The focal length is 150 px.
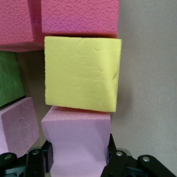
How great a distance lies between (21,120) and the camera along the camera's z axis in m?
0.170

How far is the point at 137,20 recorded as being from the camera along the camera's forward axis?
153 millimetres

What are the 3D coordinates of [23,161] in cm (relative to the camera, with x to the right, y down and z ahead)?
(-5.0, 5.6, 11.0)

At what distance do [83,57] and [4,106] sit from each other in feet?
0.359

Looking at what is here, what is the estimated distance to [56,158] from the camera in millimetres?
133

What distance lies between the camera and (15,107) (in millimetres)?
161

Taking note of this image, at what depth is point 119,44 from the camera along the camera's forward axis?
0.107 metres

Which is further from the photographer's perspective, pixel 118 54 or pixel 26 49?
pixel 26 49

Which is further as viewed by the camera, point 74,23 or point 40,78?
point 40,78

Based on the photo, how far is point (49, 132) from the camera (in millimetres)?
125

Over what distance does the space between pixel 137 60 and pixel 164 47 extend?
30mm

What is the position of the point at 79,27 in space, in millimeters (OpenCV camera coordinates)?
(-7, -46, 110)

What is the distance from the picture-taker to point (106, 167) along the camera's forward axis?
9.1 centimetres

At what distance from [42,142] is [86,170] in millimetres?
98

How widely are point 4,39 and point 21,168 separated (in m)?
0.106

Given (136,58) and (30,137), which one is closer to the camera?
(136,58)

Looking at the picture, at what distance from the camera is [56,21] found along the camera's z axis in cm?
11.3
